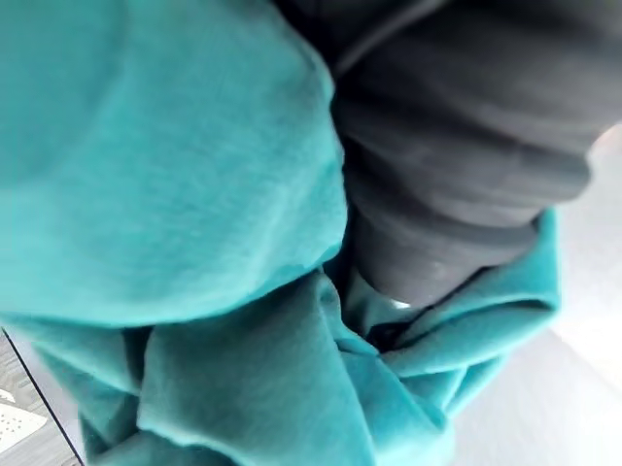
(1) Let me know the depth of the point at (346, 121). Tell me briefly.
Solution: That's 2.3 inches.
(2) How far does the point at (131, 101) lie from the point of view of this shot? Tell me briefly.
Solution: Its depth is about 1.8 inches.
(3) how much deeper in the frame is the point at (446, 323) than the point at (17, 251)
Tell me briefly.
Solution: About 1.0 inches.
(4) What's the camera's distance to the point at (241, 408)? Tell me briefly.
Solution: About 2.5 inches from the camera.
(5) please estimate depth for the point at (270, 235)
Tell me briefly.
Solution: Maybe 2.5 inches.
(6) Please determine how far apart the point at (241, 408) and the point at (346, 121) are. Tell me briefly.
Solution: Best guess: 2.5 inches.
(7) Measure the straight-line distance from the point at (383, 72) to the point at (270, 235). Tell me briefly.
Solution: I'd say 1.5 inches.
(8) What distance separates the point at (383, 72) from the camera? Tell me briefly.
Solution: 1.9 inches.
